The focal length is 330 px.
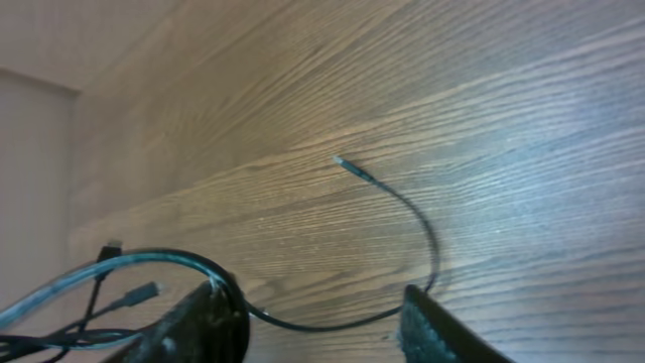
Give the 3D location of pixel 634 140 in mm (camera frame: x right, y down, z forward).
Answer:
(233, -29, 240)

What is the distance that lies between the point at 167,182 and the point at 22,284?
51.3 centimetres

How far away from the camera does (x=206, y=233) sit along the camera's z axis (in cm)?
51.6

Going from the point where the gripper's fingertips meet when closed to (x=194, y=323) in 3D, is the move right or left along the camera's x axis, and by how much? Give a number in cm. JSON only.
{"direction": "left", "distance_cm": 2.6}

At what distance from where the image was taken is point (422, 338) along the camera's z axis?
0.075 m

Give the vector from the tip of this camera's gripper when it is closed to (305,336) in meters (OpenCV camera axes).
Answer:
(-0.016, 0.152, 0.293)

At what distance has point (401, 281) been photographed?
1.079 feet

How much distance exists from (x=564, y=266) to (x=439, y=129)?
155 mm

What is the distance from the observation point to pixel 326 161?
39.8cm

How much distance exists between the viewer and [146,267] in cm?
60.5

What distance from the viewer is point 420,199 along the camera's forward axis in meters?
0.327

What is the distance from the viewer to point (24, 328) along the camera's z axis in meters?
0.740

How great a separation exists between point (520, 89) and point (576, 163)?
7.8 centimetres

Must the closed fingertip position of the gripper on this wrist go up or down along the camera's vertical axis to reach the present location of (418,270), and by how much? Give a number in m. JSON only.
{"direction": "down", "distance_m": 0.055}

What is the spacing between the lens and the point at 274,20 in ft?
1.566

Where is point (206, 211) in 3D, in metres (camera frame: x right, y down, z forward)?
(-0.181, 0.050, 0.521)

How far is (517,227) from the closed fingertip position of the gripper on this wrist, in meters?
0.248

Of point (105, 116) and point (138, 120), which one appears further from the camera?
point (105, 116)

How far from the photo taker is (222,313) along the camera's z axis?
0.081 metres

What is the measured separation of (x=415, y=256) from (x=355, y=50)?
0.246m

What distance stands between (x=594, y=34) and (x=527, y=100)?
6.6 cm

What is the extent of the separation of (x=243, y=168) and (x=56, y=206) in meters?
0.697

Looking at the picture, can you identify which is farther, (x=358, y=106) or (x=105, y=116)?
(x=105, y=116)

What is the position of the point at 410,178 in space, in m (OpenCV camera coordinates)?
(0.093, -0.001, 0.335)

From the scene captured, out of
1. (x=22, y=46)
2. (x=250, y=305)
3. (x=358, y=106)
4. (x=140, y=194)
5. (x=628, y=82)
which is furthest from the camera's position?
(x=22, y=46)

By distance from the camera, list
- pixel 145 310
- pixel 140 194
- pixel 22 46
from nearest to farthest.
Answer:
pixel 145 310, pixel 140 194, pixel 22 46

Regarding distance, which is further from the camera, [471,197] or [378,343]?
[378,343]
